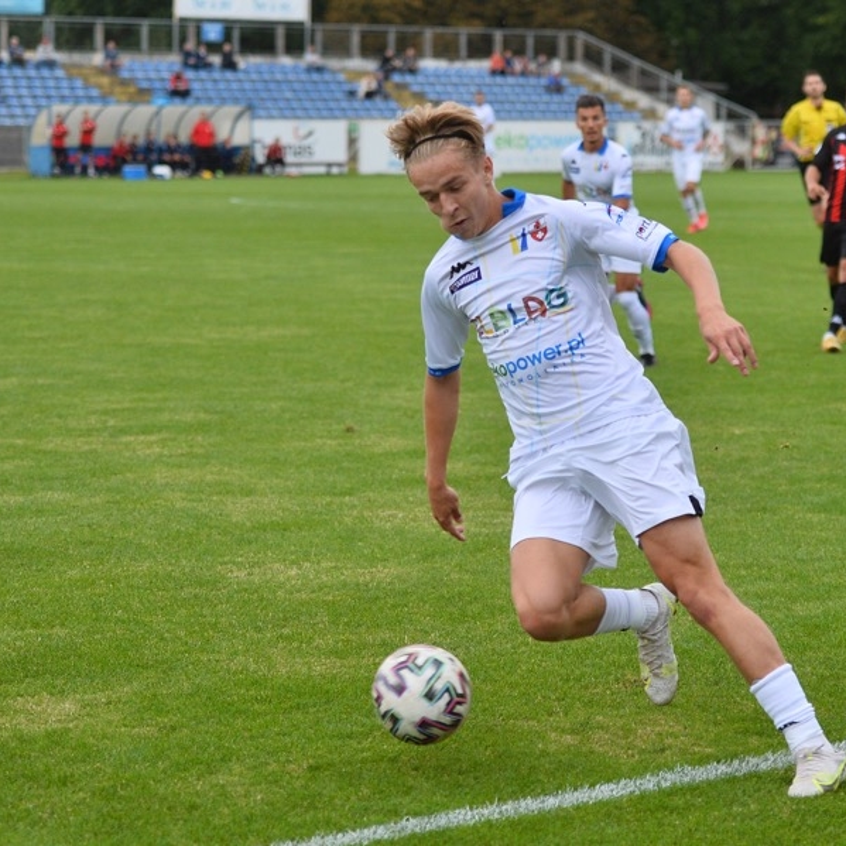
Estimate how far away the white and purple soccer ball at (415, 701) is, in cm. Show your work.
Edges: (421, 644), (421, 745)
Actual span ≈ 30.0 cm
Span in the image = 745 − 644 = 101 px
Focal length ≈ 1720 px
Distance from the camera = focal length × actual span ÷ span in the image = 1720 × 30.0 ÷ 101 = 510.9 cm
